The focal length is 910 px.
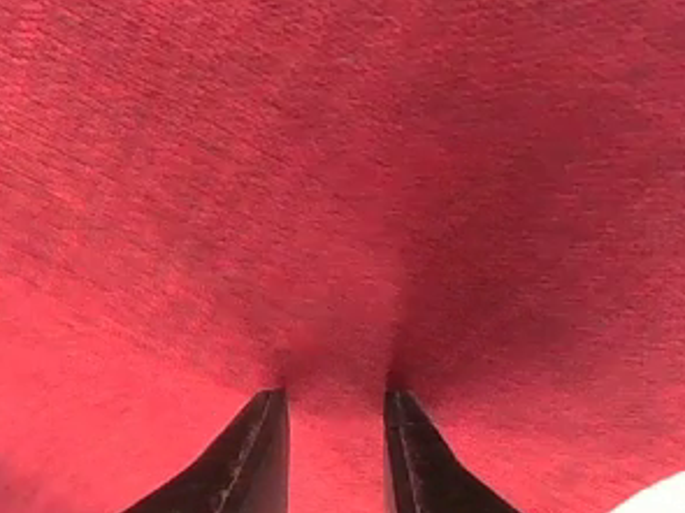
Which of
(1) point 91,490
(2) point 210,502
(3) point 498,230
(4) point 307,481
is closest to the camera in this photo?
(2) point 210,502

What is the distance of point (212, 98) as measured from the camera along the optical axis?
0.11 m

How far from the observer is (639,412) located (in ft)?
0.46

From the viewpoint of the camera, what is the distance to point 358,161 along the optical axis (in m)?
0.11

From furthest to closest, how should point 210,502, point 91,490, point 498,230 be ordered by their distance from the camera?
1. point 91,490
2. point 498,230
3. point 210,502

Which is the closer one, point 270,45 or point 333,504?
point 270,45

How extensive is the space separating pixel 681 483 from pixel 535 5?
97 mm

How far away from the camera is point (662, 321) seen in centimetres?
12.4

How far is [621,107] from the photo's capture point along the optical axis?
100 millimetres

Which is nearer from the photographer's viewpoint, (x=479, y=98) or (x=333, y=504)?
(x=479, y=98)

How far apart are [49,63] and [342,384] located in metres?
0.07

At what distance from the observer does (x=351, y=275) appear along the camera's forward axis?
0.428ft

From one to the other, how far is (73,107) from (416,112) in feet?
0.15

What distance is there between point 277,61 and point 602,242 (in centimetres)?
4.7

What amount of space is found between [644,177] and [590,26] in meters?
0.02

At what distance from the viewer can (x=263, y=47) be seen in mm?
104

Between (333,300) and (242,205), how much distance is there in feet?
0.07

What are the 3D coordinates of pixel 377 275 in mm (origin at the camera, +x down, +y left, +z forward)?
(3, -5, 129)

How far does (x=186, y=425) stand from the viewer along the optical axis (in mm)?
173

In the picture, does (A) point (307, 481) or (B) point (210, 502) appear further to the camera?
(A) point (307, 481)

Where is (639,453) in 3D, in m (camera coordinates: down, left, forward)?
(0.033, -0.050, 0.149)

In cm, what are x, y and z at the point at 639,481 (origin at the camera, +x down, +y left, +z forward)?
(3.9, -5.2, 15.5)

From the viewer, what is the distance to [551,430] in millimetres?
149
